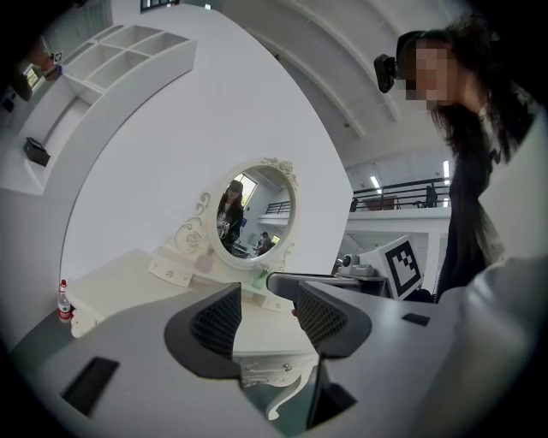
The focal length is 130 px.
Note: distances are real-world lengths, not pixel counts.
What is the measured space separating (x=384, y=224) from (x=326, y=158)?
242.1 centimetres

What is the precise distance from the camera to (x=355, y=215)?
9.940 feet

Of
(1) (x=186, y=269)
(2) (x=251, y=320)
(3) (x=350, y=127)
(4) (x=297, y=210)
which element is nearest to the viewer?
(1) (x=186, y=269)

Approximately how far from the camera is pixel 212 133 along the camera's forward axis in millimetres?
606

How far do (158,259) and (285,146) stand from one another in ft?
3.10

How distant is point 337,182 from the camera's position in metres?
1.15

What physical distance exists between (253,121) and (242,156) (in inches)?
11.34

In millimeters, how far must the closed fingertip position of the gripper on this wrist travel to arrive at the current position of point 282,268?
720

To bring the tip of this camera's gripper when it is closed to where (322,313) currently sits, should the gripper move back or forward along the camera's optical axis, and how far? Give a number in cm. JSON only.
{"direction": "back", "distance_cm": 3.5}

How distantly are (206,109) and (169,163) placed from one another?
0.40 m

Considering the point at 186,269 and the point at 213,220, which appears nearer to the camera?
the point at 186,269

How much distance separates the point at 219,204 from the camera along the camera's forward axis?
606 mm

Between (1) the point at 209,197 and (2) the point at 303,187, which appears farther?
(2) the point at 303,187

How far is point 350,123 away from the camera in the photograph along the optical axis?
3567 millimetres

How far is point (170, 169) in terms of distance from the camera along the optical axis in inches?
20.26

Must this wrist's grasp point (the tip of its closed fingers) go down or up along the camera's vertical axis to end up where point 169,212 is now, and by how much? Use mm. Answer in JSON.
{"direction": "up", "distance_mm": 76}

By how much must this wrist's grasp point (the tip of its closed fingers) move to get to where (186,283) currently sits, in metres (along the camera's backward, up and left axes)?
(-0.315, -0.211, 0.351)

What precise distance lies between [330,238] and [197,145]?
3.867ft

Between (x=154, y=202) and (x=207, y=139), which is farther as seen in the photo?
(x=207, y=139)

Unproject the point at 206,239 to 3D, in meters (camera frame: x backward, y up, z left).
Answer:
(-0.572, -0.103, 0.313)

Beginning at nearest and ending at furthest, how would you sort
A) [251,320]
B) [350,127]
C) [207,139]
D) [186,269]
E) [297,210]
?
[186,269] → [251,320] → [207,139] → [297,210] → [350,127]

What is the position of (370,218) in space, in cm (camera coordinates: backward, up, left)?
(-262.4, -2.5, -231.4)

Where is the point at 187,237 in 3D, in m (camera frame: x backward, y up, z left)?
(-0.521, -0.091, 0.387)

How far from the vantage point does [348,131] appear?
3.78 m

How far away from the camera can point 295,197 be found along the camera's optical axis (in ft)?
2.74

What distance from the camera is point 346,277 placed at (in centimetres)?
14.0

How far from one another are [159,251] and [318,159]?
3.962ft
